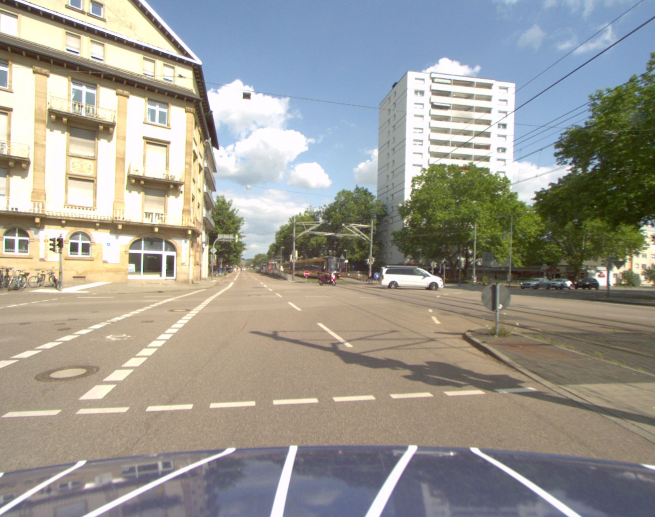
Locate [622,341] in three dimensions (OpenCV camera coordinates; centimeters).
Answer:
(724, 208, 950)

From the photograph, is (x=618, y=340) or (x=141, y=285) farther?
(x=141, y=285)

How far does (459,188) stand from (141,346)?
62.3m

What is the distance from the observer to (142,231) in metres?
26.2

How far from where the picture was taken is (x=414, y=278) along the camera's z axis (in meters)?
29.8

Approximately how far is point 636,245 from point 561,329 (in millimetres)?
69160

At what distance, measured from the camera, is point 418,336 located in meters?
9.06

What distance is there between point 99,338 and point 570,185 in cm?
3396

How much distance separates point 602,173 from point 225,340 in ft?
112

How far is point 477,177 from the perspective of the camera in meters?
60.9

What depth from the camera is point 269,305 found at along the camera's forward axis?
15168mm

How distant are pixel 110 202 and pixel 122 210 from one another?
3.62ft

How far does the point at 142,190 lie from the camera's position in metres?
26.3

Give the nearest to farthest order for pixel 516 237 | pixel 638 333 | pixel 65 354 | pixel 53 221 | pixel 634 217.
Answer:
pixel 65 354 < pixel 638 333 < pixel 53 221 < pixel 634 217 < pixel 516 237

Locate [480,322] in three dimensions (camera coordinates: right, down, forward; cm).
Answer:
(488, 212, 1200)

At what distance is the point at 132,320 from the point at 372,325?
727cm

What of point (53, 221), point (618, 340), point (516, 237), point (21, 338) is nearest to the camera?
point (21, 338)

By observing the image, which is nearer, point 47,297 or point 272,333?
point 272,333

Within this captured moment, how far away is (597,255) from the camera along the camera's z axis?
8047 cm

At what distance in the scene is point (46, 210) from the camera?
22.1 m

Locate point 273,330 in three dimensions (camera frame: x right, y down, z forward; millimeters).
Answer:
(-1486, 1906, 9118)

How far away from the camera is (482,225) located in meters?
60.9

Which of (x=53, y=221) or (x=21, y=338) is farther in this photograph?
(x=53, y=221)
